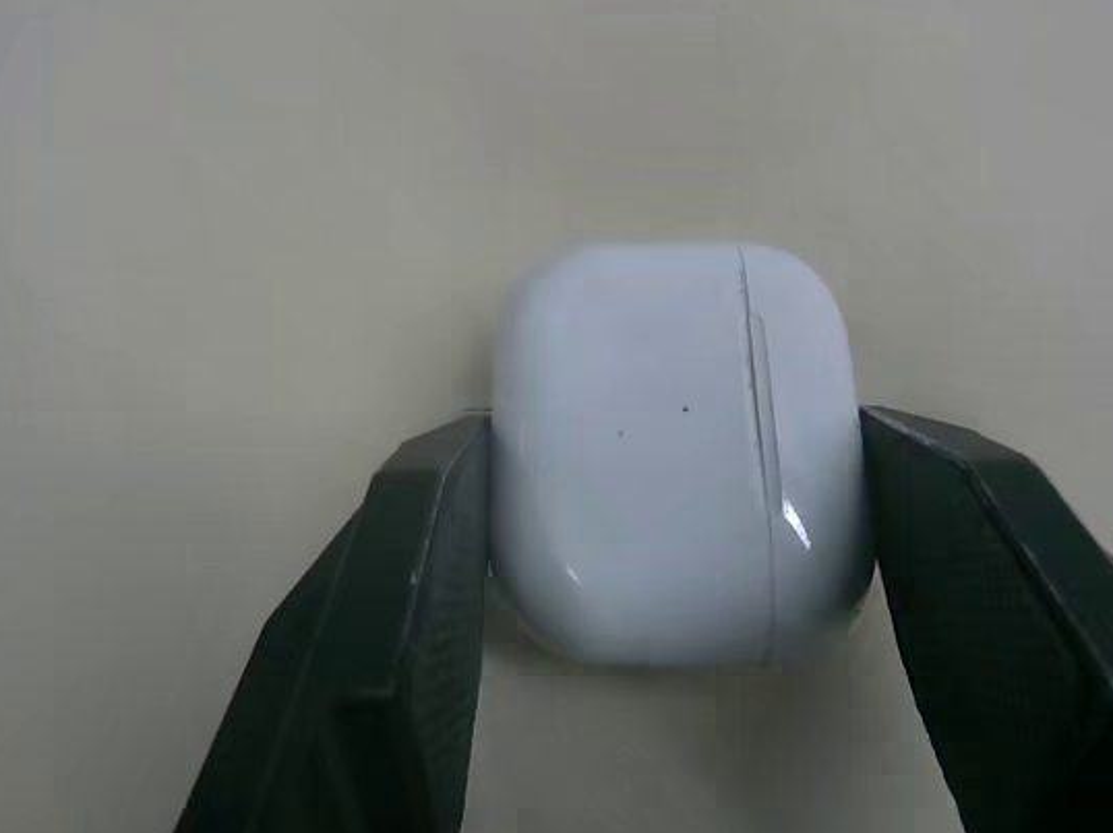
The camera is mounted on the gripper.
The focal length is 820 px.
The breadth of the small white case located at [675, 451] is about 4 centimeters.
